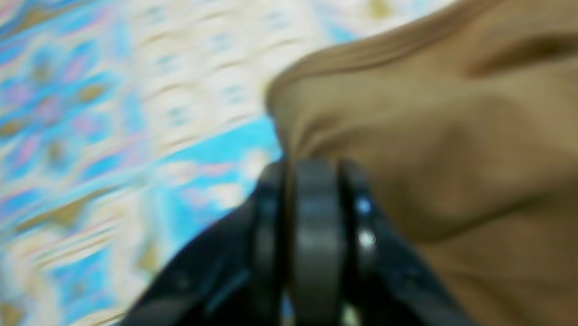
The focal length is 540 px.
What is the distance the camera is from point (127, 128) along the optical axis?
0.267 metres

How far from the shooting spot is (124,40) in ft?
0.932

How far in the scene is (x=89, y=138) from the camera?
26.8 cm

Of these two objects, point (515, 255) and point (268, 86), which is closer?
point (515, 255)

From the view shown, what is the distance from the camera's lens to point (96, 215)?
0.254 meters

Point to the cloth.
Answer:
(559,164)

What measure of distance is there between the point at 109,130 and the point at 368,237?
20.3cm

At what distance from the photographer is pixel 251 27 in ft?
0.903

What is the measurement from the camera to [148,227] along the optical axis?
249 mm

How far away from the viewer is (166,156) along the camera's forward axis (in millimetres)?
259

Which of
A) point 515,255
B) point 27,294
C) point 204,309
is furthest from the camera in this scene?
point 27,294

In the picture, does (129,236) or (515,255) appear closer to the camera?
(515,255)

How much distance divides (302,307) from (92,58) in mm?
228

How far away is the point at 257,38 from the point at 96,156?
96mm

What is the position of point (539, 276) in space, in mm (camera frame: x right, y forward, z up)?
(91, 188, -41)

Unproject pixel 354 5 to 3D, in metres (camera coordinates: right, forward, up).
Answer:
(0.032, 0.270, 0.074)

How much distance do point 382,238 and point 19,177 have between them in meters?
0.226

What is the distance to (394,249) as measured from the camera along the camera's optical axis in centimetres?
9.2
